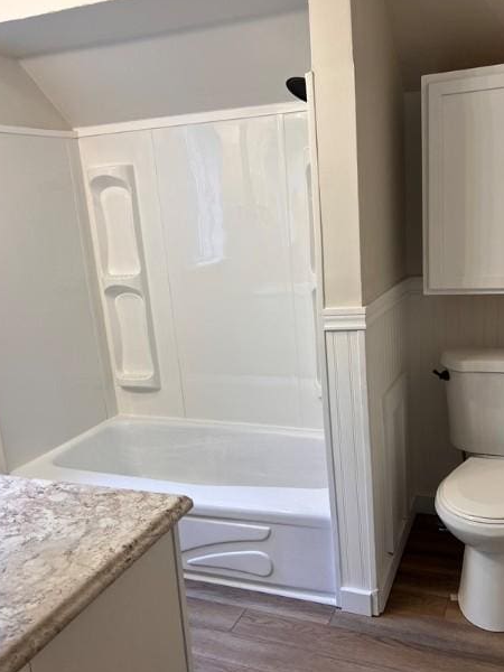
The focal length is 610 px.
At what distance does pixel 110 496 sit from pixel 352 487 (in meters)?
1.03

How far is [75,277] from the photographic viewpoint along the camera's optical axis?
3.02m

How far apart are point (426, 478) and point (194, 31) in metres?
2.14

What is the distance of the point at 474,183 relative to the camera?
85.1 inches

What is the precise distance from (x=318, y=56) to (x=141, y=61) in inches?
38.7

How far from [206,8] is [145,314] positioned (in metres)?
1.48

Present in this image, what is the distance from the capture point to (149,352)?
3.17 metres

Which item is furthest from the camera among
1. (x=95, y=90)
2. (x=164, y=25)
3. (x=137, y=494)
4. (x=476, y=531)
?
(x=95, y=90)

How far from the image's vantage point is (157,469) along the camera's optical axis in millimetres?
3109

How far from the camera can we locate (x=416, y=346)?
2683mm

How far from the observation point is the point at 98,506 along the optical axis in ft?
3.98

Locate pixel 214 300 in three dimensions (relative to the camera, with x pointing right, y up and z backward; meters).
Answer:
(-0.18, 0.17, -2.96)

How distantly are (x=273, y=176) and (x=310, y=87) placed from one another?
89 cm

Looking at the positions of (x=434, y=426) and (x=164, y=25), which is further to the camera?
(x=434, y=426)

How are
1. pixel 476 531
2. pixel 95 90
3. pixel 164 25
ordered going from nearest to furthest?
pixel 476 531, pixel 164 25, pixel 95 90

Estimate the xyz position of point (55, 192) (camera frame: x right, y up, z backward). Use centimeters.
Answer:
(-92, 67, -290)

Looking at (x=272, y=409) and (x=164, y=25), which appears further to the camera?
(x=272, y=409)

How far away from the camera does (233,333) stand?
2.96m

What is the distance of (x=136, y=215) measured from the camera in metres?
3.03

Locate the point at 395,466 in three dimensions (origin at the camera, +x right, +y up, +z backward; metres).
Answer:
(0.58, -0.53, -2.40)

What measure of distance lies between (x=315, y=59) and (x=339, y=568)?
5.55ft

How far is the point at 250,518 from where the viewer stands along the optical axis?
7.38ft

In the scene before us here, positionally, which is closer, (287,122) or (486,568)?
(486,568)
